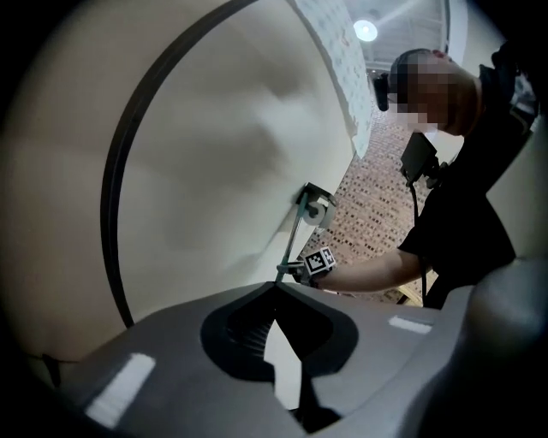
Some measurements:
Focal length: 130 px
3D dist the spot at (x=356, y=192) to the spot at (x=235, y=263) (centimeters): 233.5
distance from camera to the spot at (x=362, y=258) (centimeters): 185.9
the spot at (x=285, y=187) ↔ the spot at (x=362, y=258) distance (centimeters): 217.9
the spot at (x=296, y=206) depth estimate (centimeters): 52.4
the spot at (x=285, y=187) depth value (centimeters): 41.2
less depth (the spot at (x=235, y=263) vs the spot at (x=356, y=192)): spot at (x=235, y=263)
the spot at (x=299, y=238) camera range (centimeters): 74.4
